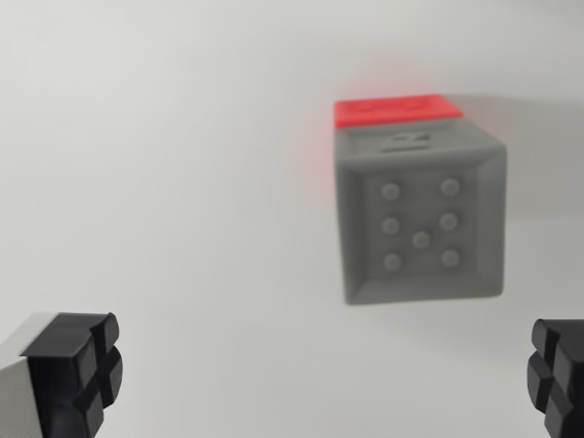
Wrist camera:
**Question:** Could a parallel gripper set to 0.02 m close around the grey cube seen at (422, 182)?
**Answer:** No

